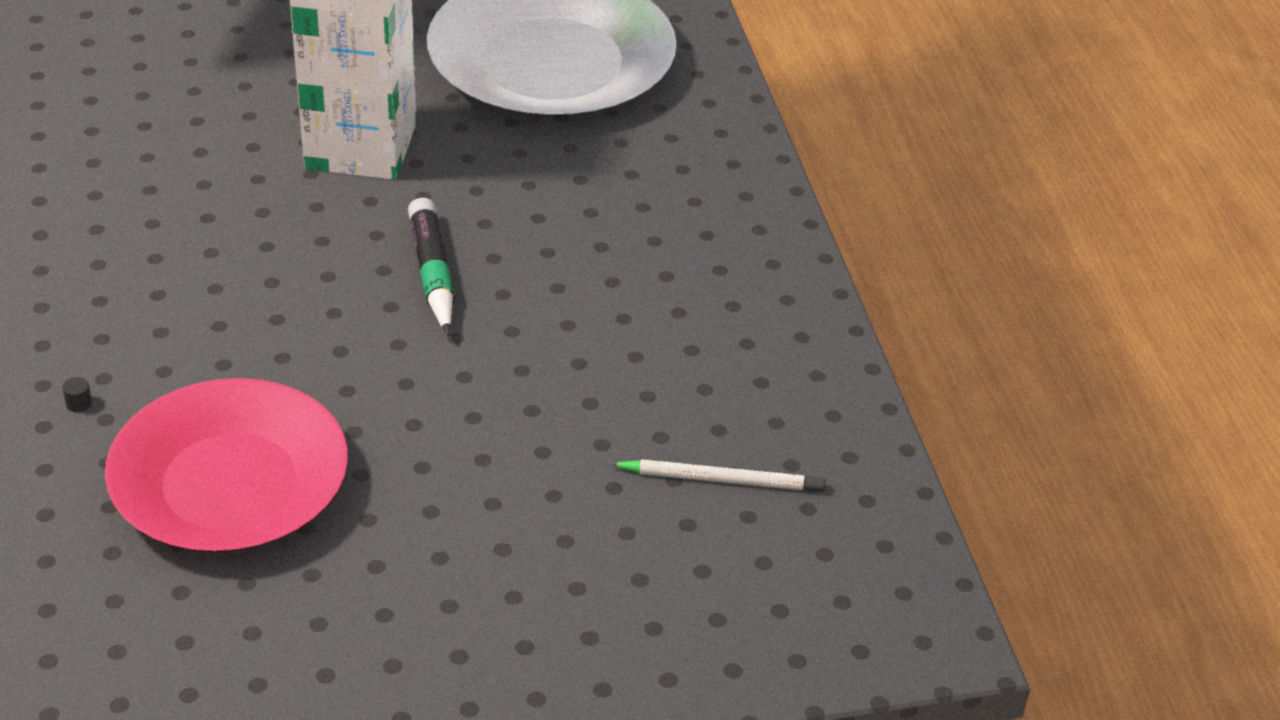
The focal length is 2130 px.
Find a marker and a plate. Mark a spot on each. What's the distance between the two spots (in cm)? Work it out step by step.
Marker: pixel (432, 260), depth ≈ 141.0 cm
Plate: pixel (551, 51), depth ≈ 161.5 cm
Difference in the image plane ≈ 18.2 cm
Depth difference = 161.5 − 141.0 = 20.5 cm
Straight-line distance = √(difference in the image plane² + depth difference²) = √(18.2² + 20.5²) = 27.4 cm
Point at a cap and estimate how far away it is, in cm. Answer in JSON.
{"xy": [77, 394], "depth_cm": 131.0}
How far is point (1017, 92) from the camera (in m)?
2.72
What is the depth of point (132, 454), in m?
1.27
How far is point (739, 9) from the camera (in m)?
2.83
